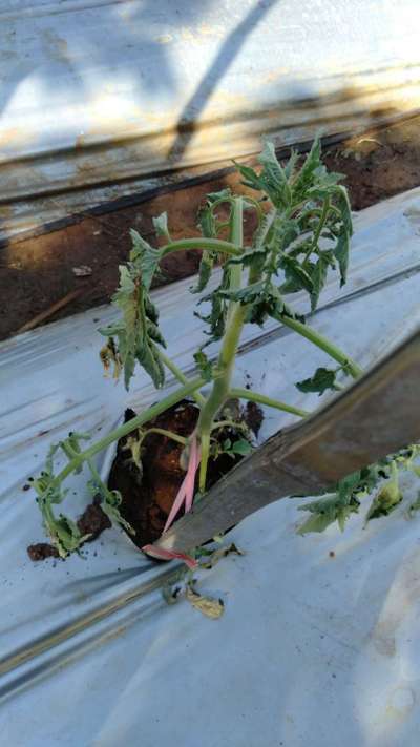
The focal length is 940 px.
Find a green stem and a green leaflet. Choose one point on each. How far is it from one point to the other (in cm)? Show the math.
Green stem: at (225, 353), depth ≈ 63.7 cm
Green leaflet: at (138, 315), depth ≈ 59.5 cm
Difference in the image plane ≈ 6.0 cm
Depth difference = 63.7 − 59.5 = 4.2 cm
Total distance = √(difference in the image plane² + depth difference²) = √(6.0² + 4.2²) = 7.3 cm
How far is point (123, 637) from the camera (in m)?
0.752
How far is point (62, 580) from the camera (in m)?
0.779
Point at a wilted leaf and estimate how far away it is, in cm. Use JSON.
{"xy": [342, 254], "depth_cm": 60.4}
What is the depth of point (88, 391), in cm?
89.2
